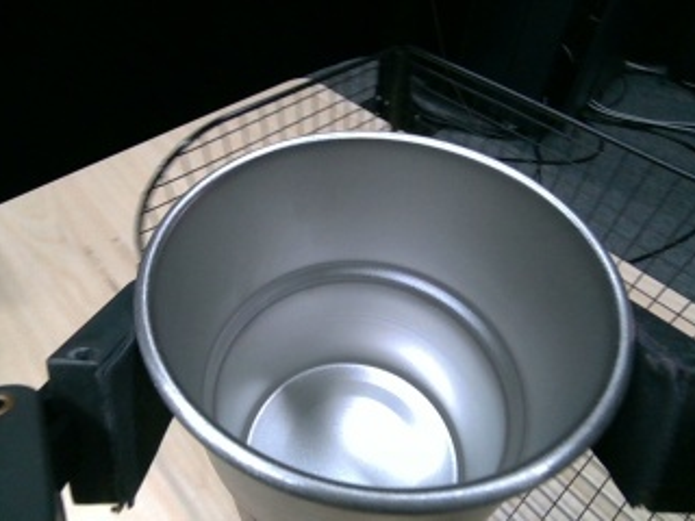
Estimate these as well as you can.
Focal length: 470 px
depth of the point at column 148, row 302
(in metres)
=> 0.063 metres
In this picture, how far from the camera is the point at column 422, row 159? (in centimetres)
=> 9.3 centimetres
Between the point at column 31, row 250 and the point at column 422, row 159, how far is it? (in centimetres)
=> 41.9 centimetres
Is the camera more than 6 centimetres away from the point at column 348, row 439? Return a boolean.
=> True
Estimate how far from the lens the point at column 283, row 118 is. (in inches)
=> 21.5 inches
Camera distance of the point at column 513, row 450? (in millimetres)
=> 89 millimetres
